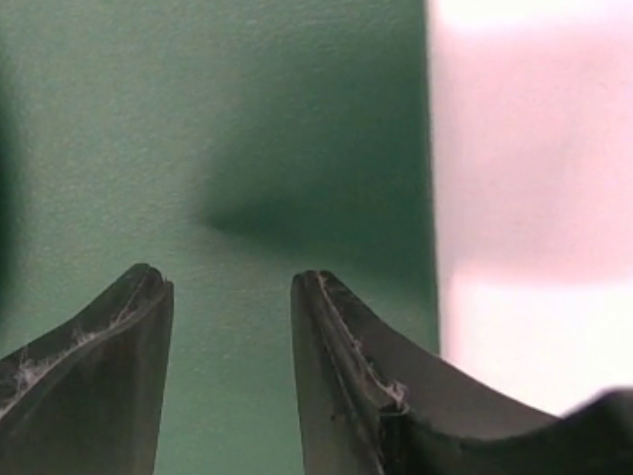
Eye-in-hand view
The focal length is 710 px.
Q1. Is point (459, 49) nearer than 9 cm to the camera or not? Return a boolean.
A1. false

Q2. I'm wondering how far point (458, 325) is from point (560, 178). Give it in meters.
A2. 0.044 m

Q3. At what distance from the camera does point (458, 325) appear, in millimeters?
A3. 180 mm

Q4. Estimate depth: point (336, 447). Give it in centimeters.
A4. 9.0 cm

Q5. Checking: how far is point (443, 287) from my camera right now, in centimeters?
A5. 17.5 cm

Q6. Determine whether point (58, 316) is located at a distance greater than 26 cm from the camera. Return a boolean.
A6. false

